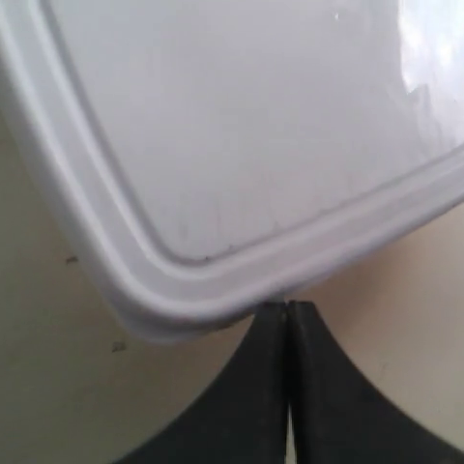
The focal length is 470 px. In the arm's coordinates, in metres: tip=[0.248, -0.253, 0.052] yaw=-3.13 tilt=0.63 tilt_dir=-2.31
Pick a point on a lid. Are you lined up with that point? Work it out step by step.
Lid: at (294, 126)
Where the gripper would land, going straight down: (207, 308)
Gap right in the picture ~ 0.012 m
Gap up in the picture ~ 0.060 m
Picture right, in the arm's axes = (cos(yaw), sin(yaw)) = (cos(-3.13), sin(-3.13)) = (-1.000, -0.012)
Picture up, in the arm's axes = (-sin(yaw), cos(yaw)) = (0.012, -1.000)
Move = gap right * picture right + gap up * picture up = 0.012 * (-1.000, -0.012) + 0.060 * (0.012, -1.000) = (-0.011, -0.060) m
Target = tip + move = (0.248, -0.253) + (-0.011, -0.060) = (0.237, -0.313) m
Length of the move = sqrt((-0.011)**2 + (-0.060)**2) = 0.061 m
Lined up (within 0.02 m)? 0.061 >= 0.02, so no
